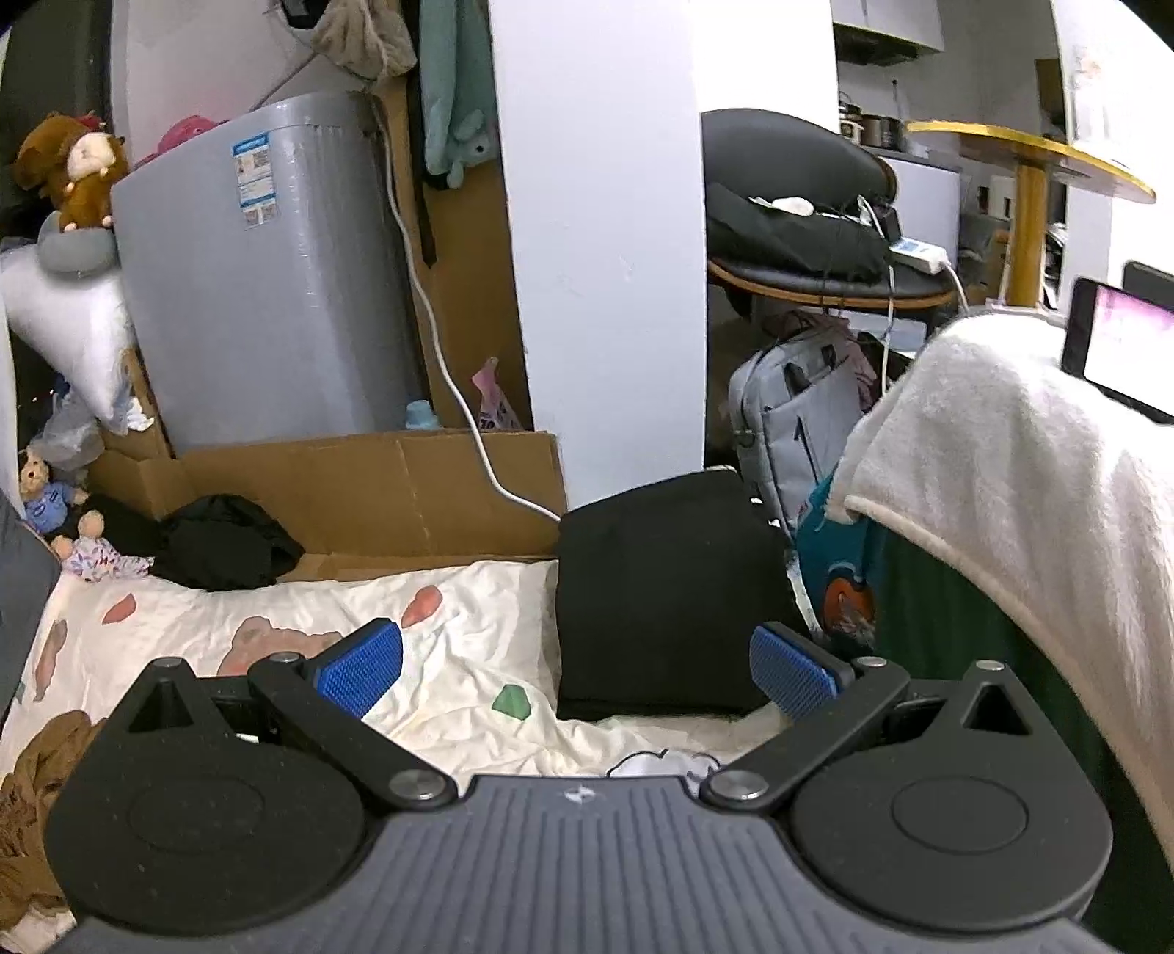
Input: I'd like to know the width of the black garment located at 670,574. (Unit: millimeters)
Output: 272
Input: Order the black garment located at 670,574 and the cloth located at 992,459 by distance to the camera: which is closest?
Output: cloth
